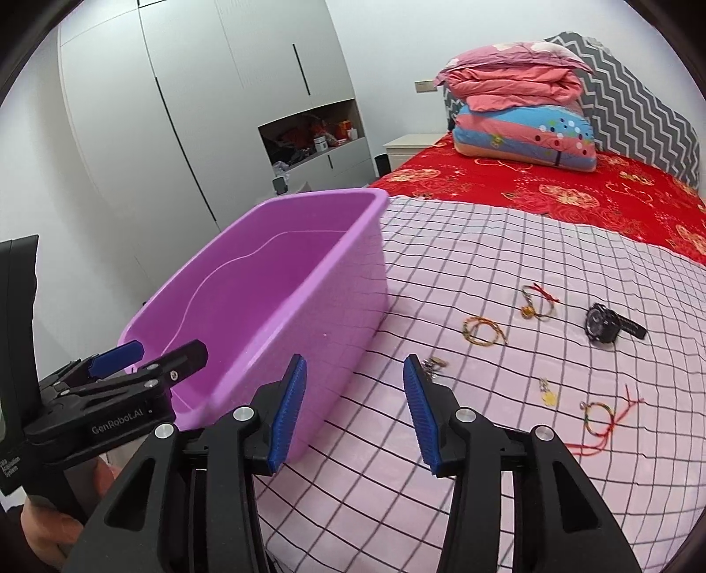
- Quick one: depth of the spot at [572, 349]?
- 290 millimeters.
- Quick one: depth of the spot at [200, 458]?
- 62 millimeters.
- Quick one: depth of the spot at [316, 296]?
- 220 millimeters.
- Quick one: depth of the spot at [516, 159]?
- 857 millimeters.
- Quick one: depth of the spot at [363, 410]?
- 316 millimeters.
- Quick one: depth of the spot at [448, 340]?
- 362 millimeters.
